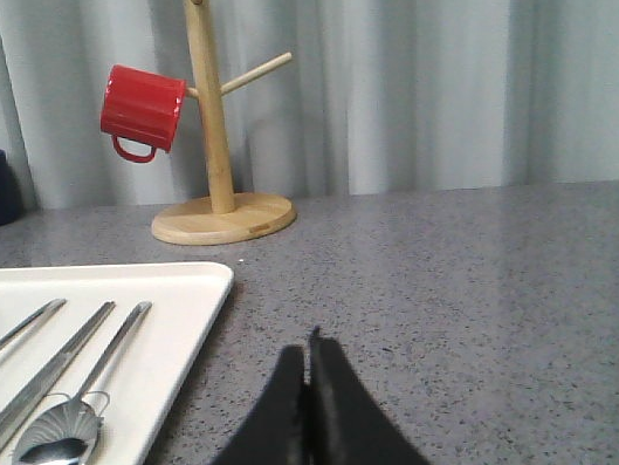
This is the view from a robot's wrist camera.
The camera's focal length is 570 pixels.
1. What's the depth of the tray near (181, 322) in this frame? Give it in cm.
39.2 centimeters
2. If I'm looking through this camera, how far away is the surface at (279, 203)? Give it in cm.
62.0 centimeters
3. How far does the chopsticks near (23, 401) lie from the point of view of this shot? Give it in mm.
310 millimeters
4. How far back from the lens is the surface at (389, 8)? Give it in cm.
61.5 centimeters
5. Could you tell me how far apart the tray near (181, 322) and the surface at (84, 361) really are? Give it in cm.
6.6 centimeters
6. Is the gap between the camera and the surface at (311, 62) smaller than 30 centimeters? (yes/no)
no
